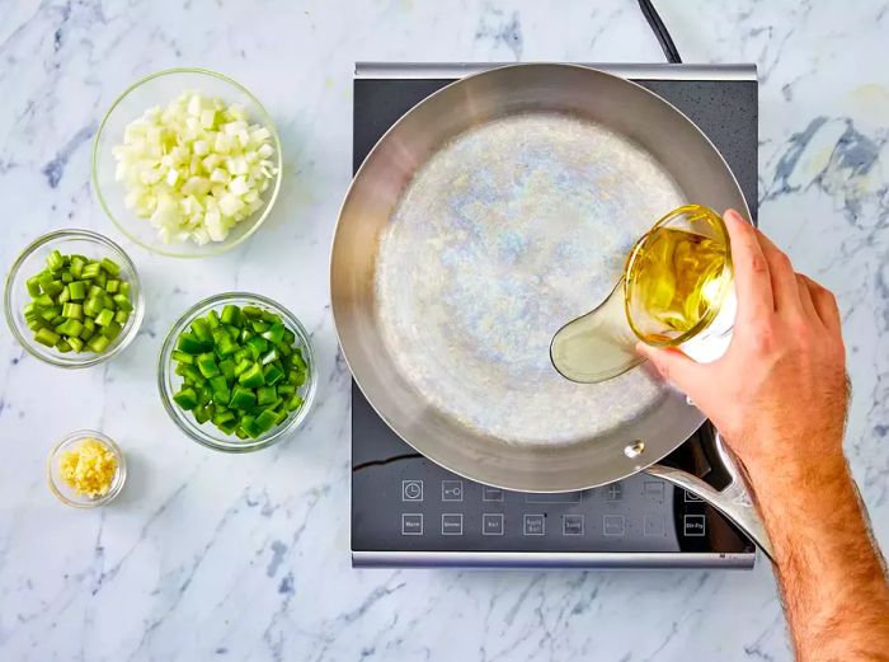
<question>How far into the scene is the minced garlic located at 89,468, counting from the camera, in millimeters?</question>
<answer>Looks like 1040 millimeters.</answer>
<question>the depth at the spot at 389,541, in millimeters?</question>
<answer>1010 millimeters.</answer>
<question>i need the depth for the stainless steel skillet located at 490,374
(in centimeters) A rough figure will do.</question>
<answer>Around 98 centimeters.</answer>
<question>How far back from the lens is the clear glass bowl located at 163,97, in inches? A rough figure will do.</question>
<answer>42 inches or so.</answer>
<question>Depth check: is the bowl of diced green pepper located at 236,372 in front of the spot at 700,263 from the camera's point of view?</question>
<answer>No</answer>
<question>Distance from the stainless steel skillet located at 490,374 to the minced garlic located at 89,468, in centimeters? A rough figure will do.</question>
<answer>Around 31 centimeters.</answer>
